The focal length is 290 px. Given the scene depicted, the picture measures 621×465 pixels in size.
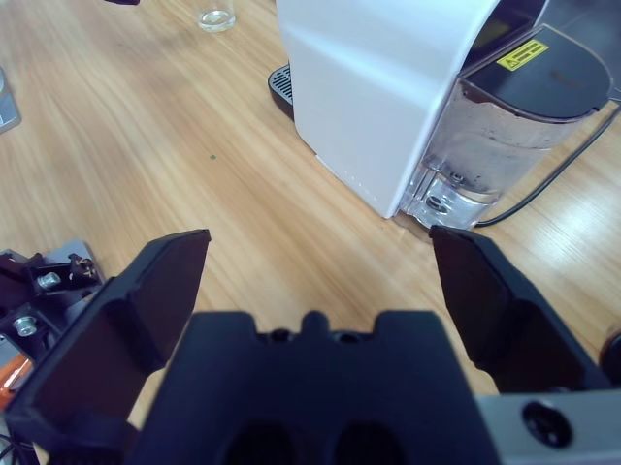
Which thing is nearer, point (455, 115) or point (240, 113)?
point (455, 115)

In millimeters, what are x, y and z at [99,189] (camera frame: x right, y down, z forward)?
(-259, -67, 340)

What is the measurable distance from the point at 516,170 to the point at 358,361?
0.679 ft

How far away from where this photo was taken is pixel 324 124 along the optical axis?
310 mm

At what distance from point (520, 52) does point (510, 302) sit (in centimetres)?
19.6

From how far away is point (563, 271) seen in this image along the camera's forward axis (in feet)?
0.97

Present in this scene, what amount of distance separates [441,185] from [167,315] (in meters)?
0.22

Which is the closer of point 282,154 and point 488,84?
point 488,84

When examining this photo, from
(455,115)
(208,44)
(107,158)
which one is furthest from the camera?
(208,44)

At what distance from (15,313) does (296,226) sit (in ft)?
0.83

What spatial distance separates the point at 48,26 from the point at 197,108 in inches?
16.45

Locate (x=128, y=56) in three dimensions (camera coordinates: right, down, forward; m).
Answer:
(-0.305, -0.306, 0.457)

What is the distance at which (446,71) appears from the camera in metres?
0.17

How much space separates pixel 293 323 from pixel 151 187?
23.5 centimetres

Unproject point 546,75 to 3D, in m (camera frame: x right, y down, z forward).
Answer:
(0.141, -0.105, 0.173)

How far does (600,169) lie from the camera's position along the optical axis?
355mm

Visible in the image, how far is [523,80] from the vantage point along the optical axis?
0.17m

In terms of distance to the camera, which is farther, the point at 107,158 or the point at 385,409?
the point at 107,158

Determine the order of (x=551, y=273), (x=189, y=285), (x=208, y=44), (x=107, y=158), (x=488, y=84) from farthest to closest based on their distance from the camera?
1. (x=208, y=44)
2. (x=107, y=158)
3. (x=551, y=273)
4. (x=488, y=84)
5. (x=189, y=285)

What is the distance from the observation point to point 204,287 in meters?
0.29

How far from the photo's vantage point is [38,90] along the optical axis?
0.42 meters

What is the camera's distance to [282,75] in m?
0.40

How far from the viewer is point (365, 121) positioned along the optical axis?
0.828 feet
